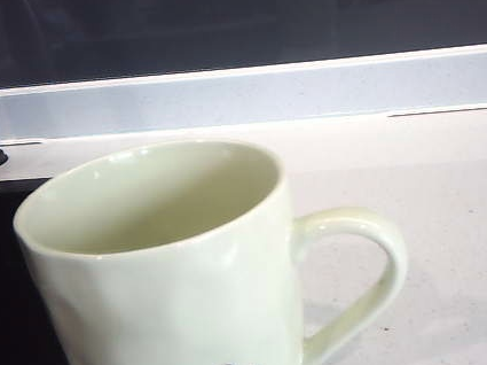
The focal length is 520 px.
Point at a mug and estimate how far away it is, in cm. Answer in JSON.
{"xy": [164, 250], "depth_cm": 13.8}
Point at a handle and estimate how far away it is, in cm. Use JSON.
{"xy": [360, 222], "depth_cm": 16.8}
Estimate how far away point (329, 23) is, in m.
0.486
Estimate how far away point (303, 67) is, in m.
0.486
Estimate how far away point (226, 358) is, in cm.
16.0
